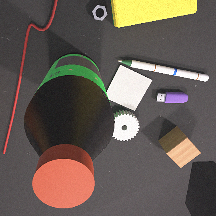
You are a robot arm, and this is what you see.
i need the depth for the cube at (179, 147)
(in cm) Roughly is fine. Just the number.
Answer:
32
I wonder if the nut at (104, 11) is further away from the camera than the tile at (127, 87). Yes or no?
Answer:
no
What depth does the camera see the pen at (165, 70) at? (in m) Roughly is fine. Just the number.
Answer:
0.30
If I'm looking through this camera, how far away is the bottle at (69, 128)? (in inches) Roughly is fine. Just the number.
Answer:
5
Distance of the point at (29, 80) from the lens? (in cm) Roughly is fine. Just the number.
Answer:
30
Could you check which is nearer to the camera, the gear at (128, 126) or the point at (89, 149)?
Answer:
point at (89, 149)
